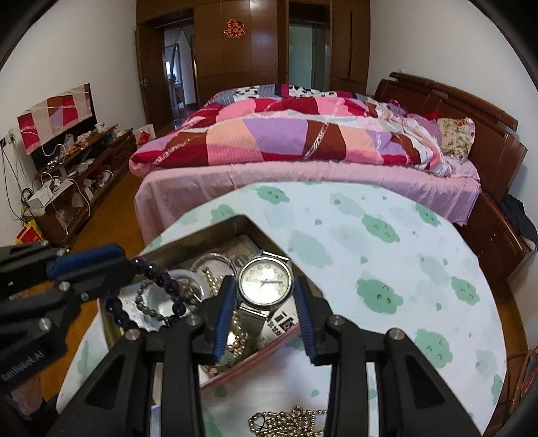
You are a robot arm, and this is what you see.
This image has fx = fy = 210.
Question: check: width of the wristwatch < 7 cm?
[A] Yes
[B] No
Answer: A

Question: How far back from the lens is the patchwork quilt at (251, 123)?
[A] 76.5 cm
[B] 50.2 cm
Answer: A

